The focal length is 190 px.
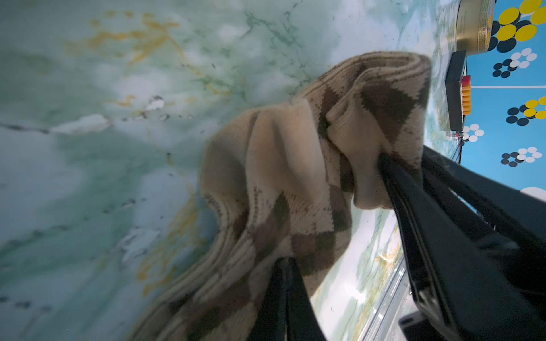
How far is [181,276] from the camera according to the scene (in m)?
0.070

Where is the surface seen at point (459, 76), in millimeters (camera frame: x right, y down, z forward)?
(294, -127, 320)

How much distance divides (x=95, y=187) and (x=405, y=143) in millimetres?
116

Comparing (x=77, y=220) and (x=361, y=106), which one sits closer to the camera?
(x=77, y=220)

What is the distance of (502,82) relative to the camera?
44.1 cm

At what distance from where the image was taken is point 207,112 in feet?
0.233

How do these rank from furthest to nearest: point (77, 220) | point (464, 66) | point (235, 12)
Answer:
point (464, 66), point (235, 12), point (77, 220)

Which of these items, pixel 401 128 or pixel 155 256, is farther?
pixel 401 128

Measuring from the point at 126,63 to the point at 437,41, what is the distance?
0.362 meters

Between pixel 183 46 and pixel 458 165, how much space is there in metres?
0.122

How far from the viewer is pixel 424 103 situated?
0.259ft

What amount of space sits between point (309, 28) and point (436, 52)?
0.278 m

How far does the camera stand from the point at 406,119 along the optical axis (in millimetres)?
84

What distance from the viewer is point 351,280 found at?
0.167 m

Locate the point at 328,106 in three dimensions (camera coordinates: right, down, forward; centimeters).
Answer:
(2.3, -2.5, 10.1)

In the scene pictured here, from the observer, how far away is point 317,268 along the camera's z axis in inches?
4.00

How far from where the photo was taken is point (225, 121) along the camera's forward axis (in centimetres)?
7.6
